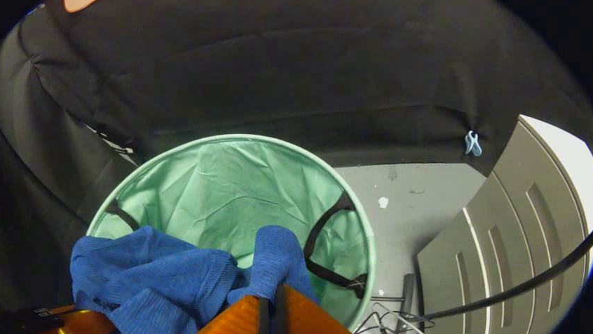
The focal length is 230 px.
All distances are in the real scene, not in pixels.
Kindly provide the distance between point (99, 199) and point (218, 156). No need to be exact.

815mm.

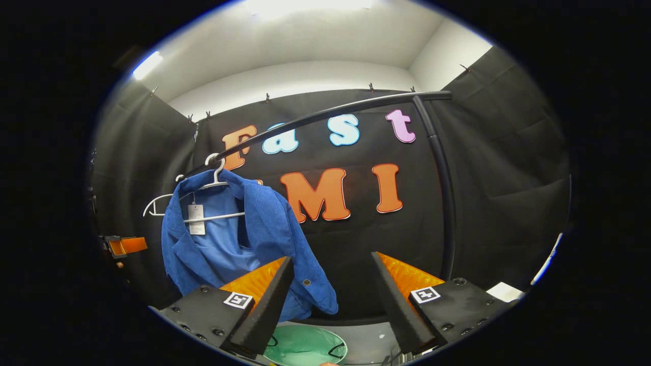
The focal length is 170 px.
Kindly provide the distance between point (438, 156) and point (333, 276). No need to be exact.

1001mm.

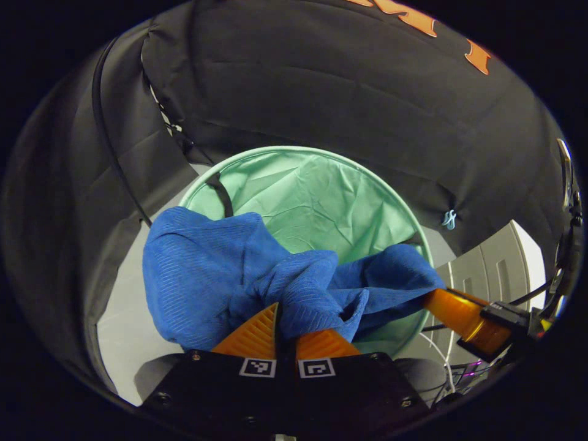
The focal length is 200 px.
Kindly provide the distance between point (259, 177) and point (213, 242). No need to be exact.

176mm.

